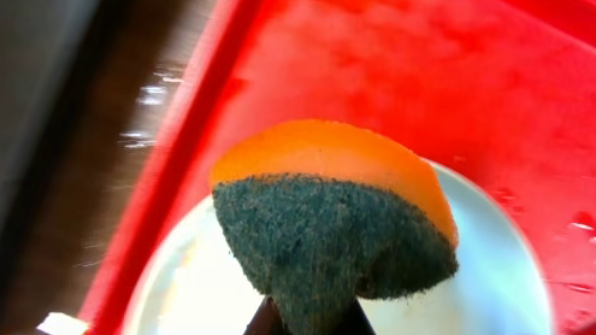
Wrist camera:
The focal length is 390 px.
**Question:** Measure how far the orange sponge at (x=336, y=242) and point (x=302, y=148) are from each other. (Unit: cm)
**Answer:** 2.0

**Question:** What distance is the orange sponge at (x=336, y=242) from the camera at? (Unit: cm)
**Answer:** 7.3

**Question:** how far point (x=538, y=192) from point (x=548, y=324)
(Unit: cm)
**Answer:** 6.4

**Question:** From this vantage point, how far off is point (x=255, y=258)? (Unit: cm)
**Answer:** 7.6

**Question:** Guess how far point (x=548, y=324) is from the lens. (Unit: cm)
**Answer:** 18.4

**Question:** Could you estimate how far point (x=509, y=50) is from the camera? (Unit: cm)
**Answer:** 18.1

